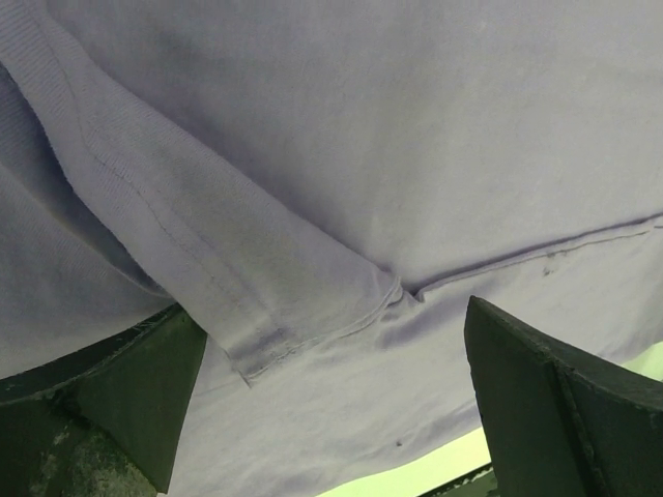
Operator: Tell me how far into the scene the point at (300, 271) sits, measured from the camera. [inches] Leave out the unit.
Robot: 6.2
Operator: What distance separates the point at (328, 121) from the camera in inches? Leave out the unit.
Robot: 5.7
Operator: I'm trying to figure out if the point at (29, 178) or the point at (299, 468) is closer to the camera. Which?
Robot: point at (29, 178)
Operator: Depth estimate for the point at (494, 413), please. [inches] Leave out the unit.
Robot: 4.6
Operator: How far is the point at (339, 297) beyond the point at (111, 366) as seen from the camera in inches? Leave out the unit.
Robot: 3.3
